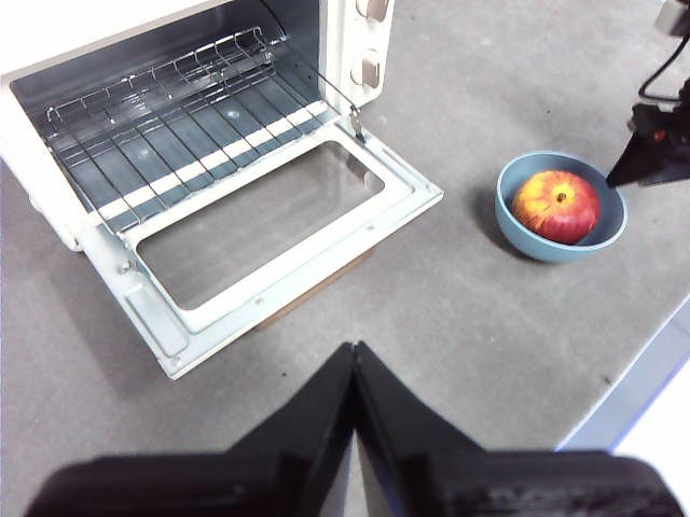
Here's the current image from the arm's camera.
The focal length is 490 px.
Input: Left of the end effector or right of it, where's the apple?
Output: right
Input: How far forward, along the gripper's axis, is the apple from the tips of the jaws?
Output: approx. 338 mm
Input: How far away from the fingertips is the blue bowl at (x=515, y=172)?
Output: approx. 414 mm
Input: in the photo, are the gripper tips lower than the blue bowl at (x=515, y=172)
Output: yes
